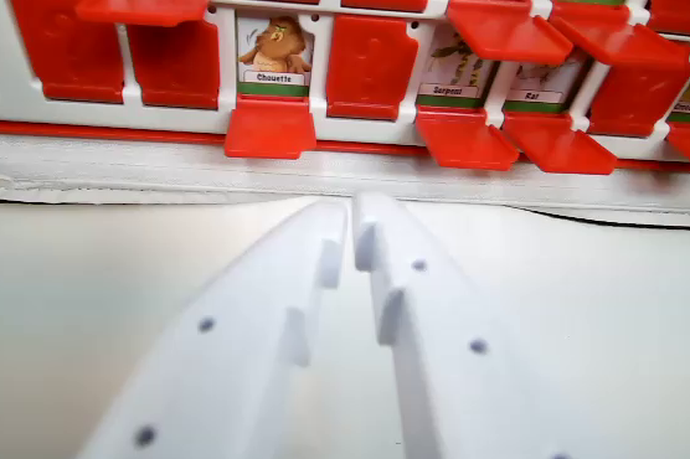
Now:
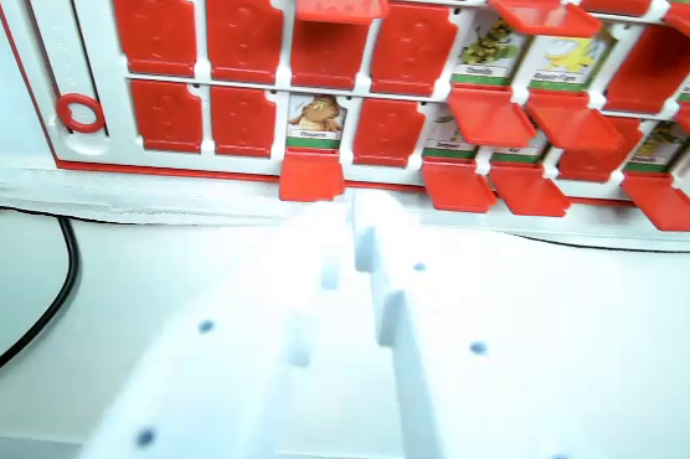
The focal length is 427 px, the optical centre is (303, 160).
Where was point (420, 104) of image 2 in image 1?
[409, 26]
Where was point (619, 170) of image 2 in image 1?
[664, 120]
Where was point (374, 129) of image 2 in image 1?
[351, 63]
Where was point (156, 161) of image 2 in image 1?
[66, 117]
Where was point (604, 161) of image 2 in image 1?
[647, 107]
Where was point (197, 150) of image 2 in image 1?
[119, 99]
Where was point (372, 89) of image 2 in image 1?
[345, 1]
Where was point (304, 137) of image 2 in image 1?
[263, 82]
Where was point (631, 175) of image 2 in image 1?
[678, 126]
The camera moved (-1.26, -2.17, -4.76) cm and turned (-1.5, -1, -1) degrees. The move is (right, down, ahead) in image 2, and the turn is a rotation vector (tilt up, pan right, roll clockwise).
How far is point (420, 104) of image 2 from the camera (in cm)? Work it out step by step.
Same point in image 1: (409, 26)
Lens distortion: small
Corrected for the turn = (409, 26) rotated by (1.5, 1, 1) degrees = (420, 15)
Parallax in y = 15 - 104 = -89 px
Pixels from centre = 15 - 160 = -145 px
Depth = (focal length * move down - pixels from centre * move ahead) / parallax = (427 * (-2.17) - (-145) * (-4.76)) / (-89) = (-926.59 - 690.2) / (-89) = -1616.79 / (-89) = 18.2 cm
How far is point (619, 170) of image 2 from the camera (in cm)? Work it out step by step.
Same point in image 1: (664, 120)
Lens distortion: small
Corrected for the turn = (664, 120) rotated by (1.5, 1, 1) degrees = (679, 114)
Parallax in x = 679 - 619 = 60 px
Pixels from centre = 679 - 303 = 376 px
Depth = (focal length * move right - pixels from centre * move ahead) / parallax = (427 * (-1.26) - 376 * (-4.76)) / 60 = (-538.02 - (-1789.76)) / 60 = 1251.74 / 60 = 20.9 cm
